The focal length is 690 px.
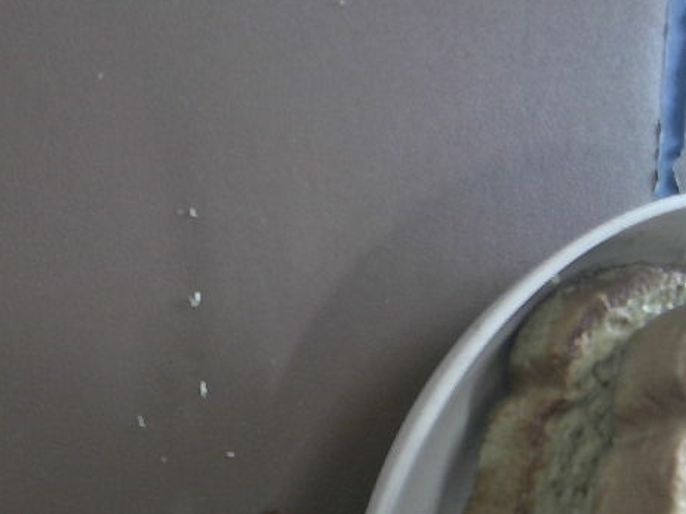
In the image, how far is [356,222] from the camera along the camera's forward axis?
16.4 centimetres

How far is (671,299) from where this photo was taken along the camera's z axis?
15.8 cm

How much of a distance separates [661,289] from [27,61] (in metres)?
0.14

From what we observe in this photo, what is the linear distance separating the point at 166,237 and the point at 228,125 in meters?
0.03

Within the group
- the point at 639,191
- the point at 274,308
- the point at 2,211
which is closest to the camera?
the point at 2,211

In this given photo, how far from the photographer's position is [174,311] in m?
0.14

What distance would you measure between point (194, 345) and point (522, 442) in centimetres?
7.3

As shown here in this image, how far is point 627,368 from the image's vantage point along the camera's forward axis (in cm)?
14.6

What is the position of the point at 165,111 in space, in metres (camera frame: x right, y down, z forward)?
(-0.037, -0.031, 0.144)

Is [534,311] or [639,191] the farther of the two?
[639,191]

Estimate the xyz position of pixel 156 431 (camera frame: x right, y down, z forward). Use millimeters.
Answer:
(-40, 37, 143)

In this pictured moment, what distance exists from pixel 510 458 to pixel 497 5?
113 mm

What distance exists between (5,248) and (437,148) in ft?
0.33

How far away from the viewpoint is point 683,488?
130mm

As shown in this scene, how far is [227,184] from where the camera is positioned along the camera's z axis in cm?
15.0

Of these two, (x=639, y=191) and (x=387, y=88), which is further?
(x=639, y=191)

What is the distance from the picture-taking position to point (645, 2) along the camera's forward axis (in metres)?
0.20

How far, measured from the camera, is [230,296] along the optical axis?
150 mm

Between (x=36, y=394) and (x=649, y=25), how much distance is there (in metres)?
0.19

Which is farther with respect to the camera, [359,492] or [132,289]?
[359,492]

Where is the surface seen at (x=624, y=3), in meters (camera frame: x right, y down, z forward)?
(0.079, -0.071, 0.200)

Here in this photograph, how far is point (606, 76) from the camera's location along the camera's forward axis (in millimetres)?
198

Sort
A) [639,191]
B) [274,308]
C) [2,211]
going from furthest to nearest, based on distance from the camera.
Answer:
1. [639,191]
2. [274,308]
3. [2,211]
